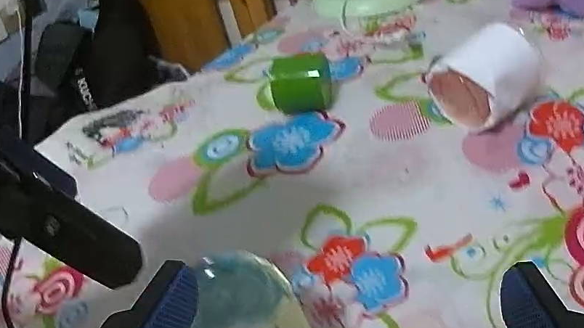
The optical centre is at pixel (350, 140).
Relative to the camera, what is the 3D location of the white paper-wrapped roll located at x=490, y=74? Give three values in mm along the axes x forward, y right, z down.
(315, 104, -55)

